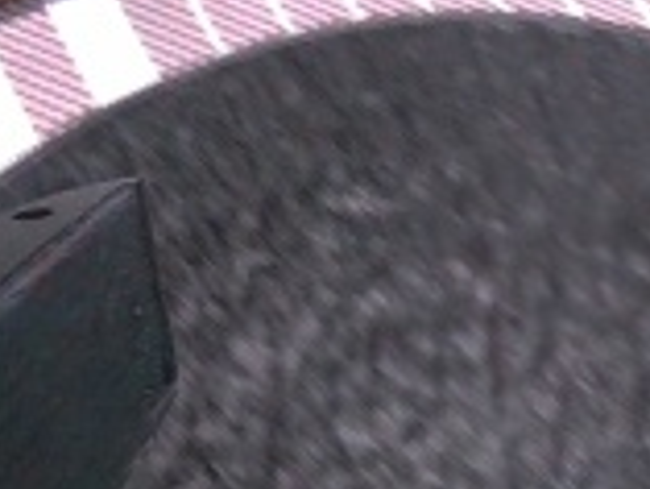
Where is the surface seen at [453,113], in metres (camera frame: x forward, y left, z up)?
(0.144, -0.021, 0.021)

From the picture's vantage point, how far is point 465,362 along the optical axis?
139 mm

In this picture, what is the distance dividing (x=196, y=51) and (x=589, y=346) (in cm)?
8.6

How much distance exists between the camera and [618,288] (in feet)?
0.453

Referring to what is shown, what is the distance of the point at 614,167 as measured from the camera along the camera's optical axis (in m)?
0.141

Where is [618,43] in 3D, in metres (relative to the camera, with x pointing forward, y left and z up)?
(0.143, -0.048, 0.033)

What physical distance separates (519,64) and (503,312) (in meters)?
0.040

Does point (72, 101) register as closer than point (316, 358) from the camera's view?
No

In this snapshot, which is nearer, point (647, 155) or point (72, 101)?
point (647, 155)

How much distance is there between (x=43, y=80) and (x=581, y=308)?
0.322 ft

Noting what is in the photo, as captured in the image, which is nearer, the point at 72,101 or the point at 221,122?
the point at 221,122

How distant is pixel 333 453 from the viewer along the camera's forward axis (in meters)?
0.136

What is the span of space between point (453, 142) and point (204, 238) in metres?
0.041

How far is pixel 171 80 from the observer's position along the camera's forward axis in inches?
5.62

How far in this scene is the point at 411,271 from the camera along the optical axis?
14.2cm

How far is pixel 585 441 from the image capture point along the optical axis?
0.133 meters

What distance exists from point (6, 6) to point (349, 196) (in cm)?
7.3

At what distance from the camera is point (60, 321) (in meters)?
0.079

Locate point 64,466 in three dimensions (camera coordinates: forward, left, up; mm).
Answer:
(80, 21, -18)

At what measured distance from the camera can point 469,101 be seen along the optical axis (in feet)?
0.472

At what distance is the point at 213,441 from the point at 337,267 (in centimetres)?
3.1
